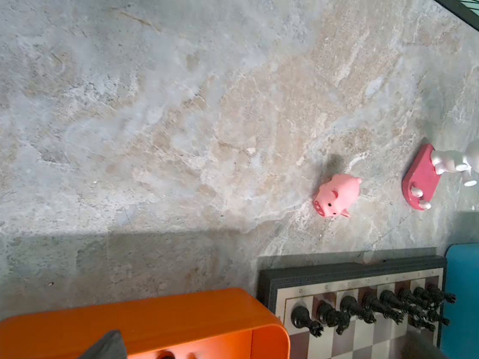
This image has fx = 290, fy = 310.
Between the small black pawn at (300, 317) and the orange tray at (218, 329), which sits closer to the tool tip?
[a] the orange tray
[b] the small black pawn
a
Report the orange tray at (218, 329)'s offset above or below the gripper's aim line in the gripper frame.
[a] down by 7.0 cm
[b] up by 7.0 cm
a
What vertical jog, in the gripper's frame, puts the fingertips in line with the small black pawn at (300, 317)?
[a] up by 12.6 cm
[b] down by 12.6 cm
b
